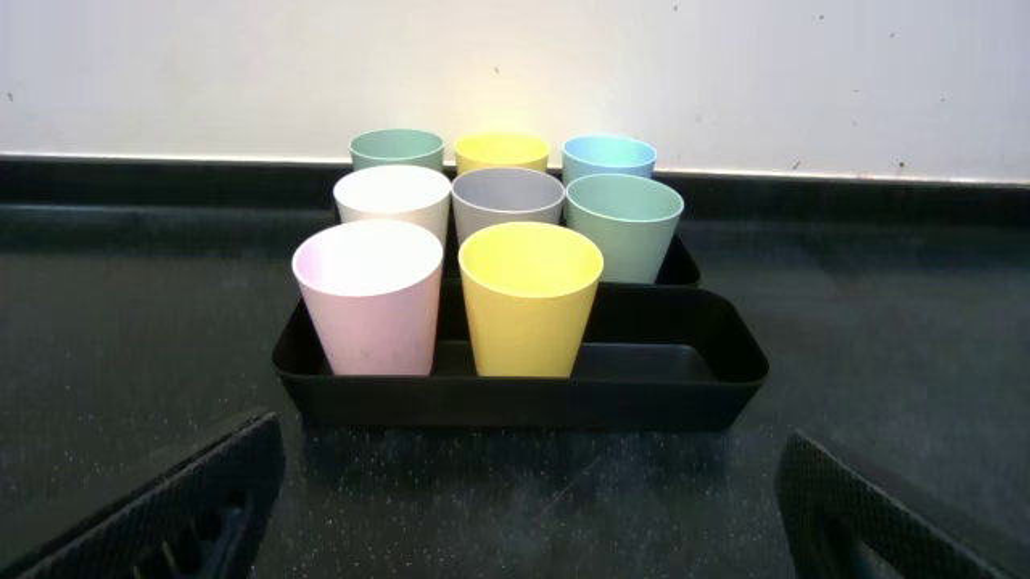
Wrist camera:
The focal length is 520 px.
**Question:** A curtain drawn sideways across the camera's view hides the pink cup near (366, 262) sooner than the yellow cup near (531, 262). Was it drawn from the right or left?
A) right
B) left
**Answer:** B)

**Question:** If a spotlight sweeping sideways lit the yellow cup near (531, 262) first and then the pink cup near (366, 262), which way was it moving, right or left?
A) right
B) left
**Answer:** B)

